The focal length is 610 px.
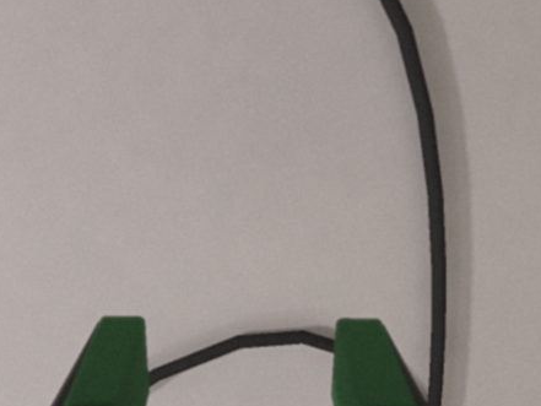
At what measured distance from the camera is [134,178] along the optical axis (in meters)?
0.17

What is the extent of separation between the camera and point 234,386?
19.0 centimetres

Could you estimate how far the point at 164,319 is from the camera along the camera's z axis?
18.1cm

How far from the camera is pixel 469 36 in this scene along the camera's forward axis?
15.8cm

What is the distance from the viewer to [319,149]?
16.5 cm

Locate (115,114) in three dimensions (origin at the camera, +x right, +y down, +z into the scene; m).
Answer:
(-0.040, -0.023, 0.159)

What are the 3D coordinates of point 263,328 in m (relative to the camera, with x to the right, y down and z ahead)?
(-0.002, 0.037, 0.183)

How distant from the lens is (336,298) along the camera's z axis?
0.18m

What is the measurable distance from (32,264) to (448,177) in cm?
11.9

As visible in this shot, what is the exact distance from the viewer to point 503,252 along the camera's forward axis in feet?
0.58

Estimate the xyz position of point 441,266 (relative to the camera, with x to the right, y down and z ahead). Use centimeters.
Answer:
(4.7, 1.8, 17.4)

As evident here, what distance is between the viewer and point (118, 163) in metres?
0.16

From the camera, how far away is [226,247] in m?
0.17
